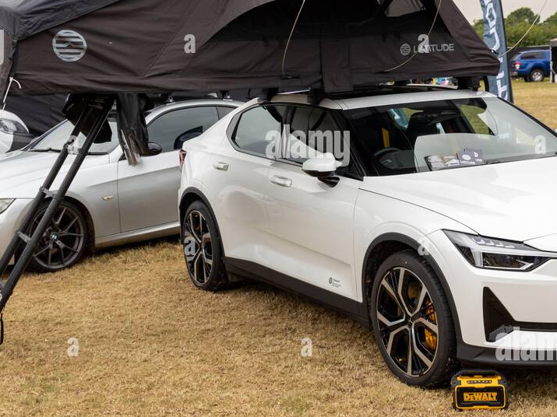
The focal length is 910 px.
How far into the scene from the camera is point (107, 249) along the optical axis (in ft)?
31.2

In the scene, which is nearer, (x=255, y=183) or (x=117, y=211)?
(x=255, y=183)

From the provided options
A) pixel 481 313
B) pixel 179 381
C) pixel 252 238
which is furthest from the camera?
pixel 252 238

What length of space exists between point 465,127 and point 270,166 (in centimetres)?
139

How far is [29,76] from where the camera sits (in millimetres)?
5354

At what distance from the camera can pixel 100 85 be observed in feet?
17.8

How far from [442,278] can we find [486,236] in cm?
33

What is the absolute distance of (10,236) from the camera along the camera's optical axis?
8549 mm

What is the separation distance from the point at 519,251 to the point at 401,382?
1.16 metres

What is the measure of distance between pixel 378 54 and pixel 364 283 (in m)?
1.66

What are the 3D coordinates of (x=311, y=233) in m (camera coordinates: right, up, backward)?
(0.22, -0.16, -5.93)

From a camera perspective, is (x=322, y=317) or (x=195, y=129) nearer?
(x=322, y=317)

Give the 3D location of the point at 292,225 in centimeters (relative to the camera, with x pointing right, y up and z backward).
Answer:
(10, -11, -613)

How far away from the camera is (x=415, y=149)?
578 cm

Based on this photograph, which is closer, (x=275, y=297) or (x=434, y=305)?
(x=434, y=305)

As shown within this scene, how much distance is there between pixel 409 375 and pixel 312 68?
6.84 ft

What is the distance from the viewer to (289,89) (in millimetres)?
5988

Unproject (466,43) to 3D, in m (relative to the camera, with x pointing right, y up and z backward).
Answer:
(1.37, 1.21, -6.56)

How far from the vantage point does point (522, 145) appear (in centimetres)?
595

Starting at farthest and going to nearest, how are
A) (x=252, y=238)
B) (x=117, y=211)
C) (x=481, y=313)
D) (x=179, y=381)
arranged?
(x=117, y=211), (x=252, y=238), (x=179, y=381), (x=481, y=313)

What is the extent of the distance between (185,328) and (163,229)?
2.74 metres

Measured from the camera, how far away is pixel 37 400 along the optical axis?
5411 millimetres

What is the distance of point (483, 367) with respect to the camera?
5056 millimetres
